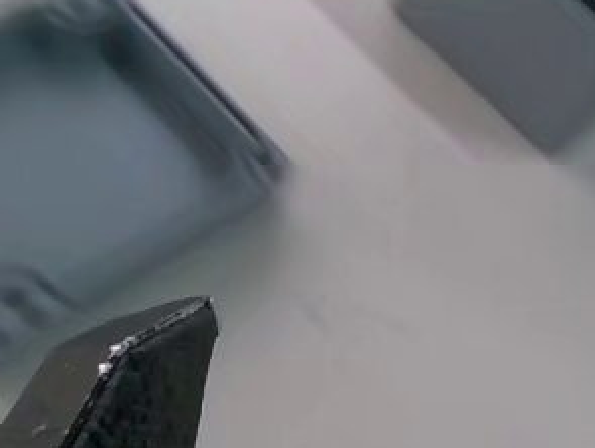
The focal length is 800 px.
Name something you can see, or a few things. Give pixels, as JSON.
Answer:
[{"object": "lid", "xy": [19, 172]}]

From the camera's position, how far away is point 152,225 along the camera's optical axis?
0.188 meters

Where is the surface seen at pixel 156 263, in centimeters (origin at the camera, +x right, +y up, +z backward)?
(-3.0, -0.9, -18.3)

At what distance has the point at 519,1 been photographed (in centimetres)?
21.7

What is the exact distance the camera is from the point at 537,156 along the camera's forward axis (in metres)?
0.235

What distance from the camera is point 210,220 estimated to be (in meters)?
0.192

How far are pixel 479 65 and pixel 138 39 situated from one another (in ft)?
0.322

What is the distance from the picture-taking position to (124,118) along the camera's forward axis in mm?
206

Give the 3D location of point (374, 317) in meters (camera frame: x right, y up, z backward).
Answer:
(0.019, -0.023, -0.191)

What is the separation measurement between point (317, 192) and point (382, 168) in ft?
0.072

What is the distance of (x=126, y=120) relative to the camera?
8.10 inches

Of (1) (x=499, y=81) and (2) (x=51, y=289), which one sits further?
(1) (x=499, y=81)

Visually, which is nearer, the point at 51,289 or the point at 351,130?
the point at 51,289

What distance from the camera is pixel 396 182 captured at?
0.219 m

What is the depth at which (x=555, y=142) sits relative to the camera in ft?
0.755

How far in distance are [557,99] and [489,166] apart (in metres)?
0.027

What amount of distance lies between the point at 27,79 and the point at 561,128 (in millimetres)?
144
